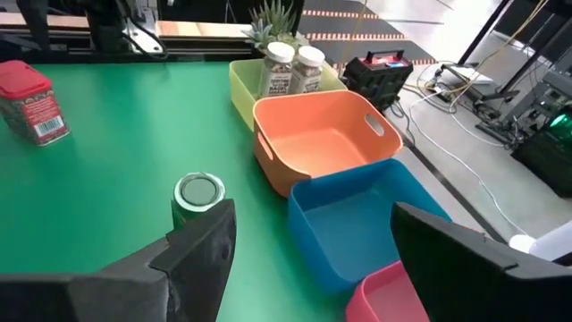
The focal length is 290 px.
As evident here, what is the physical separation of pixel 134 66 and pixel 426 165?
1809 mm

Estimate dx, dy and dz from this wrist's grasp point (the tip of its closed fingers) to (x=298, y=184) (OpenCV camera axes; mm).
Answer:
(-1, 8, 235)

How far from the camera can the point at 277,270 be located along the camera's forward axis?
0.336 metres

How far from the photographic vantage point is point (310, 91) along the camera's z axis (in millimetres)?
521

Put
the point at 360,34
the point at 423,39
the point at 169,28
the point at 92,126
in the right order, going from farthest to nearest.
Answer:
the point at 423,39 → the point at 360,34 → the point at 169,28 → the point at 92,126

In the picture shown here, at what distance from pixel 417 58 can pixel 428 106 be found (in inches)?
44.11

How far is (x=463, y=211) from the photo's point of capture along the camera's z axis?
5.451ft

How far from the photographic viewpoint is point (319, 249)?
0.997ft

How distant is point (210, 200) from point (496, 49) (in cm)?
351.8

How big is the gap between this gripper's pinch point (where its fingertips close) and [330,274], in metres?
0.213

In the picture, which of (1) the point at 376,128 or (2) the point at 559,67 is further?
(2) the point at 559,67

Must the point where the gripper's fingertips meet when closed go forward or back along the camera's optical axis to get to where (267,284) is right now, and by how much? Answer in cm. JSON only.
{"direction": "forward", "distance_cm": 21.3}

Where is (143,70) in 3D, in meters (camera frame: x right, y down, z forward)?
(-0.274, -0.171, 0.536)

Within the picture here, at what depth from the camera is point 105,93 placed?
1.543 ft

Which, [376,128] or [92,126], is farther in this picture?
[376,128]

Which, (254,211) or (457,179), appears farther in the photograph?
(457,179)

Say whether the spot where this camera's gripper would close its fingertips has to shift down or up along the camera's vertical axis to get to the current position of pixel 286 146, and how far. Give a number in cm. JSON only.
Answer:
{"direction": "up", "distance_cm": 4.4}

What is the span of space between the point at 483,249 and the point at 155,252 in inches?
2.98

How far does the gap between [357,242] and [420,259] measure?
308 mm

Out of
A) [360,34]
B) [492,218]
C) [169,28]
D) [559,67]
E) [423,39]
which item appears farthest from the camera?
[423,39]

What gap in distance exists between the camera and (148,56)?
1.810 ft

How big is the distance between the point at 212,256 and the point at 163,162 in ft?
1.173

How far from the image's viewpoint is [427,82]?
2.827 m

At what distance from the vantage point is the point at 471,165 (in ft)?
6.580

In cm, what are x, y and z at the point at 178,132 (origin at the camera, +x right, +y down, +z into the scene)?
(-17.4, -4.5, 44.8)

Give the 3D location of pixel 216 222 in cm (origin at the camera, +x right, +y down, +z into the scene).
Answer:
(-2.2, 1.8, 8.5)

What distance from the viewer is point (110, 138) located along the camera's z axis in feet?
1.345
